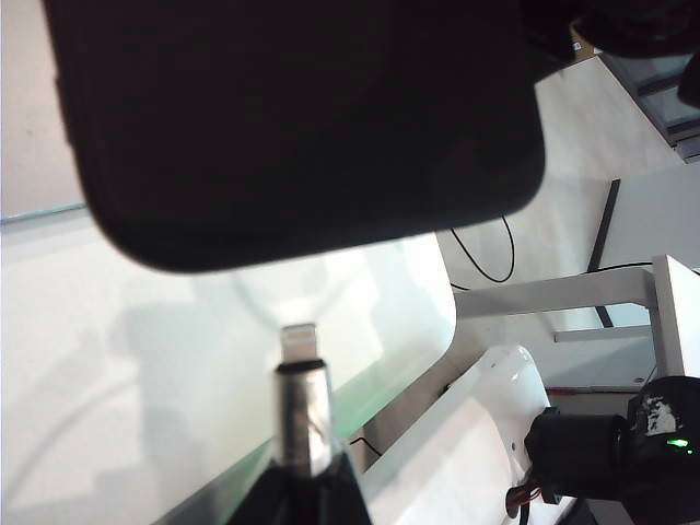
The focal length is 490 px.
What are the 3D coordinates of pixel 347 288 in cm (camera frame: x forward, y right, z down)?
(37.3, -0.9, 1.8)

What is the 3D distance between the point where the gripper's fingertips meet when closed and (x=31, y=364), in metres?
0.182

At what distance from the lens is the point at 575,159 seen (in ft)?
9.294

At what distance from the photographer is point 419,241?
1.485 ft

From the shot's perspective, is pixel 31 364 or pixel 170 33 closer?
pixel 170 33

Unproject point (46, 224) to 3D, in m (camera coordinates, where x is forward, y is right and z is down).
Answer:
(0.230, -0.144, -0.018)

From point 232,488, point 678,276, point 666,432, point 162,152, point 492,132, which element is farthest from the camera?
point 678,276

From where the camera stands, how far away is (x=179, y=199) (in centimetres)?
6.2

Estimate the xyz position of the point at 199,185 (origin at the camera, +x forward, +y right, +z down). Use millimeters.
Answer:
(64, -20, -10)

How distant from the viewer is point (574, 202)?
106.70 inches

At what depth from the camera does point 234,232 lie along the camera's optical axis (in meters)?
0.066

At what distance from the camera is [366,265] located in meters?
0.395

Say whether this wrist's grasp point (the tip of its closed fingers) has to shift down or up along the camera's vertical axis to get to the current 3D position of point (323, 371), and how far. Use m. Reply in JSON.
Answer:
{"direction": "up", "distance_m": 0.019}

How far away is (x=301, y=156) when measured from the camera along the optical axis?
0.070 meters

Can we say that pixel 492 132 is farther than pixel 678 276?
No

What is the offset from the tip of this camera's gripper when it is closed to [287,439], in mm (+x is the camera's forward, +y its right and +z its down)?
(-9, -3, -8)

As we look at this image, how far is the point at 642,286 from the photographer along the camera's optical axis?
0.700 m

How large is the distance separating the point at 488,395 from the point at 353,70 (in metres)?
0.382

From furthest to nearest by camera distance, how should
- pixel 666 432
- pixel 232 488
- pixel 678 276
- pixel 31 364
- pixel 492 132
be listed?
1. pixel 678 276
2. pixel 666 432
3. pixel 232 488
4. pixel 31 364
5. pixel 492 132

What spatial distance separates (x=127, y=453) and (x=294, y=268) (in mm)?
148

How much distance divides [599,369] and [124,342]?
1681 millimetres

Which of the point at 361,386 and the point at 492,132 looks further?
the point at 361,386

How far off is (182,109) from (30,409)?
0.689 ft

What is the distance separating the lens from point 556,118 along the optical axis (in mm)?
2708

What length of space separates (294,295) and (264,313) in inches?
1.12

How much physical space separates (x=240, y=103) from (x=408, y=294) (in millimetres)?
369

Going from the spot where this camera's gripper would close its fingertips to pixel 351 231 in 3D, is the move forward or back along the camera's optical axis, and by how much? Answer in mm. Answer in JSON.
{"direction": "back", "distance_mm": 21}
